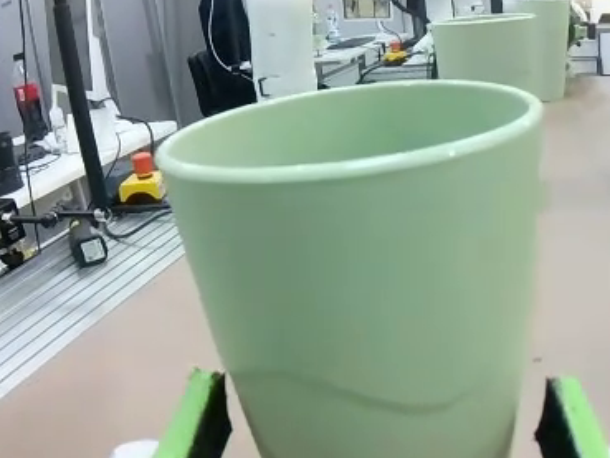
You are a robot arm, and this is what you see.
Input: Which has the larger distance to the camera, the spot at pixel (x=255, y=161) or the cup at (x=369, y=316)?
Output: That's the spot at pixel (x=255, y=161).
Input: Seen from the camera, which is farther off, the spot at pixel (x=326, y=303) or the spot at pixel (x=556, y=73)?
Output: The spot at pixel (x=556, y=73) is further.
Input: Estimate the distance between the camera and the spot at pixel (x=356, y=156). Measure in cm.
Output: That's 18 cm.
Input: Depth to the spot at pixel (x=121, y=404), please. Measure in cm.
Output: That's 32 cm.
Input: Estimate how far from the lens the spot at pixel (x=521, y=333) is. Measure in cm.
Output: Looks like 13 cm.
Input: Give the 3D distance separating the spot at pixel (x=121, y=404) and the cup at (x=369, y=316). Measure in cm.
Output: About 25 cm apart.
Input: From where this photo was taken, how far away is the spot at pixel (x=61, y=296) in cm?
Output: Around 80 cm.
